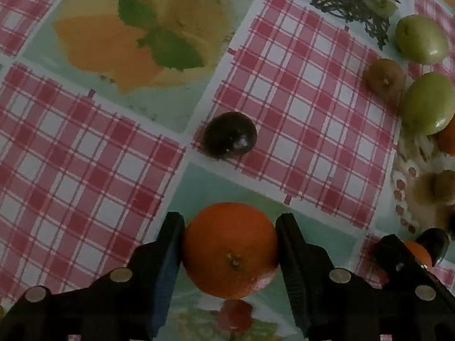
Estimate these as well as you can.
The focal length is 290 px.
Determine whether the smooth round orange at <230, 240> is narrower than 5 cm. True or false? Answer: True.
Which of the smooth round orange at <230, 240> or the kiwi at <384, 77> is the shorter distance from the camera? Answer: smooth round orange
